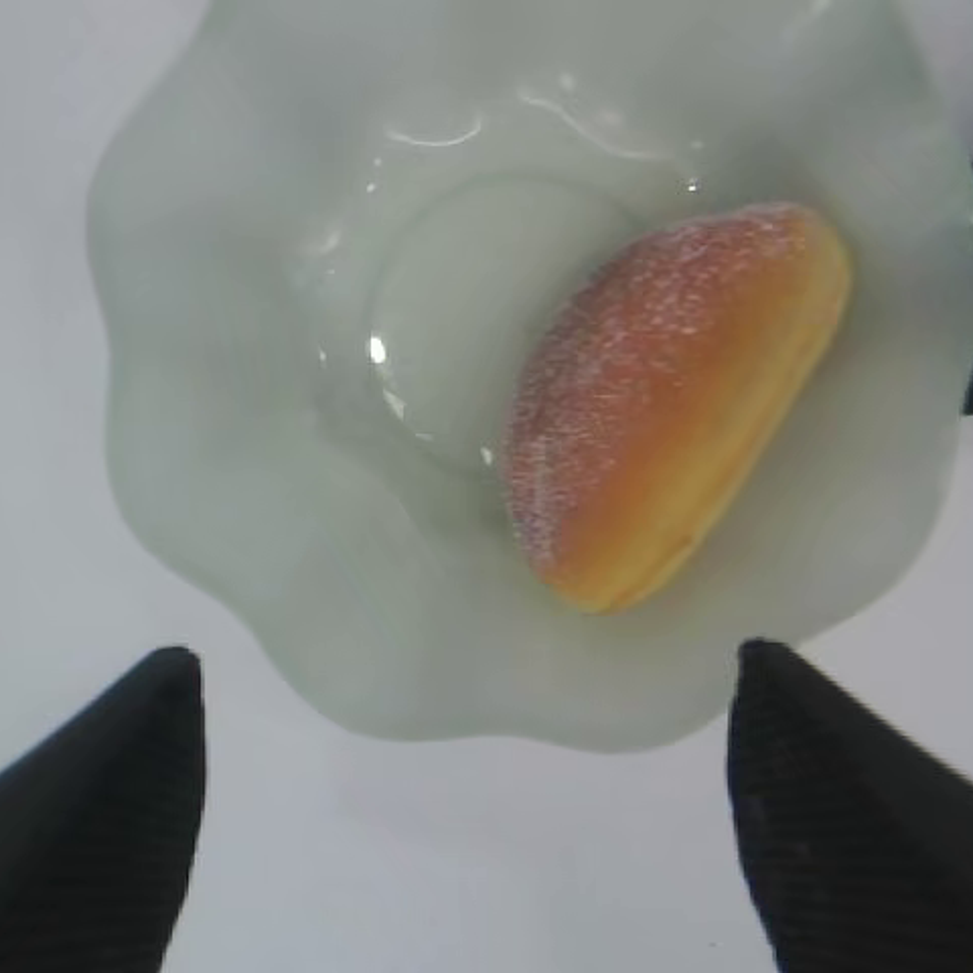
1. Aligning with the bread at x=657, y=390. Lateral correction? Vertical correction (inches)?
right by 1.8; up by 0.2
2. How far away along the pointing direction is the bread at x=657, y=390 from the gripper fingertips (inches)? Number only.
4.7
